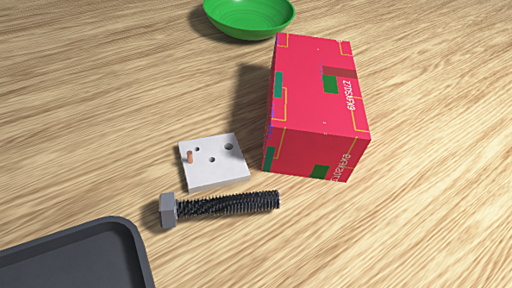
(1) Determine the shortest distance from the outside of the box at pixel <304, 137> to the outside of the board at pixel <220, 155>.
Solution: 1.5 centimetres
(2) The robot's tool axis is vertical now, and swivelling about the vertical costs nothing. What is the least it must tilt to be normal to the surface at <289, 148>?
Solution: 90 deg
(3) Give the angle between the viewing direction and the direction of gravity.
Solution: 41 deg
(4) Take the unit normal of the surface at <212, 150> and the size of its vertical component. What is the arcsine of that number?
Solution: 90 deg
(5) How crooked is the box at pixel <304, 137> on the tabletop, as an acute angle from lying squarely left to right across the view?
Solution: 85 deg
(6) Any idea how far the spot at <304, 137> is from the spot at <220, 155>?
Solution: 9.8 centimetres
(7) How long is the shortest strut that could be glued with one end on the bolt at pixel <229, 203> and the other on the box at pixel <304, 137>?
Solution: 3.3 centimetres
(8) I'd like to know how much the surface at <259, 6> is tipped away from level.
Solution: 42 deg
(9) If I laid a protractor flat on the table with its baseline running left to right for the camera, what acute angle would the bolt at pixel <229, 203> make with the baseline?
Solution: 10 deg
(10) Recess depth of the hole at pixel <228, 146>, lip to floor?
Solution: 0.8 centimetres
